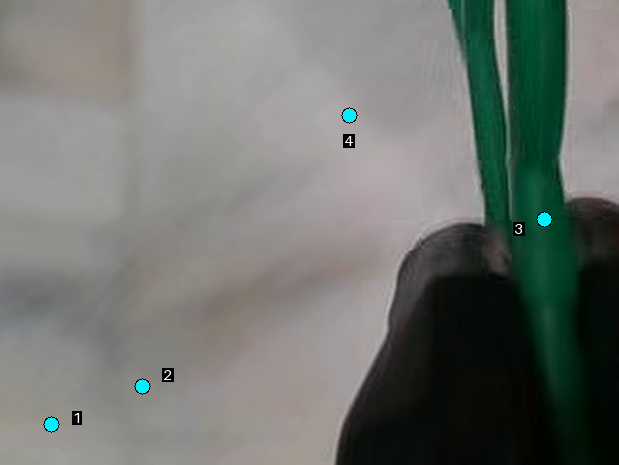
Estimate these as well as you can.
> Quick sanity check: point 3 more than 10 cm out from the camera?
Nope.
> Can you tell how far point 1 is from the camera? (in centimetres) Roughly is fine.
About 70 cm.
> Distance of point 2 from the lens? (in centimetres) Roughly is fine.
About 69 cm.
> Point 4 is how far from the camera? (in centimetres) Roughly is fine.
About 68 cm.
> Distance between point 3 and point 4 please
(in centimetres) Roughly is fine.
About 62 cm.
